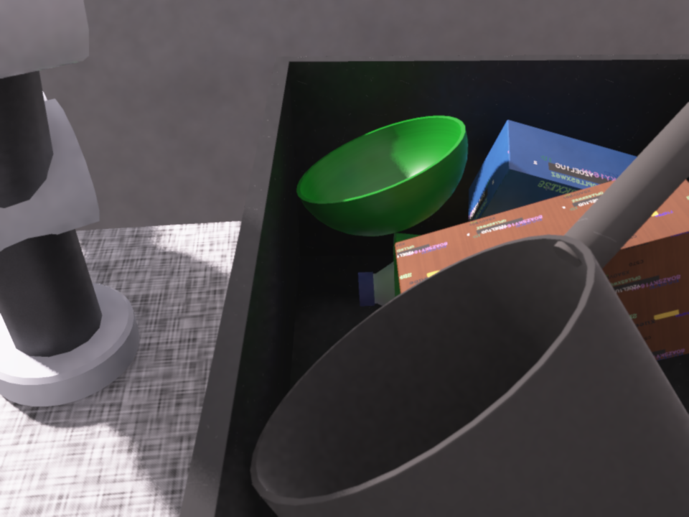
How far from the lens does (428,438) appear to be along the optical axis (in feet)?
1.21

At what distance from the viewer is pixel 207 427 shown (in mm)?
262

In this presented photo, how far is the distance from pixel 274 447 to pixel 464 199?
41.9cm

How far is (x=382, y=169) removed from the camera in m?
0.57

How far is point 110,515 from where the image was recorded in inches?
18.48

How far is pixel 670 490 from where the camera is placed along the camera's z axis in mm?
224

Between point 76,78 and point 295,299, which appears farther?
point 76,78

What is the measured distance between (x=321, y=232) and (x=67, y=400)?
29.3 cm

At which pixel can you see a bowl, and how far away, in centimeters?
(385,169), 57.1 centimeters

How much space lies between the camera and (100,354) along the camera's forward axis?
54.8 cm

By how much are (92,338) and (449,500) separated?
0.44 metres

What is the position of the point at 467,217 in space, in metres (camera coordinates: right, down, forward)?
(0.129, -0.042, 0.679)

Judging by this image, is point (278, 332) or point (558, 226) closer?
point (558, 226)

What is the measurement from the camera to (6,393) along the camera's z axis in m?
0.54

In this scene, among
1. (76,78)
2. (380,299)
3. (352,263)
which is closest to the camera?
(380,299)

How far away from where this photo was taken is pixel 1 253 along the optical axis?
47.9 centimetres

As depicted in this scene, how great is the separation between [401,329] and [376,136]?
0.25 metres

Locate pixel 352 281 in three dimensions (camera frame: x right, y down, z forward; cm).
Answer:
(0.8, 2.3, 67.4)
